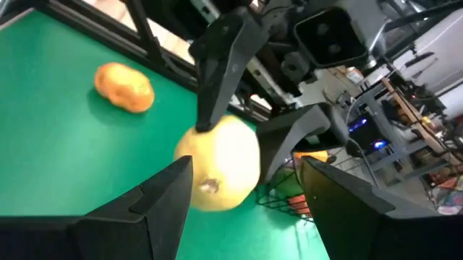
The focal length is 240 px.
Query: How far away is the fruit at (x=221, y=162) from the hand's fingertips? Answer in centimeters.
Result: around 2.0 centimetres
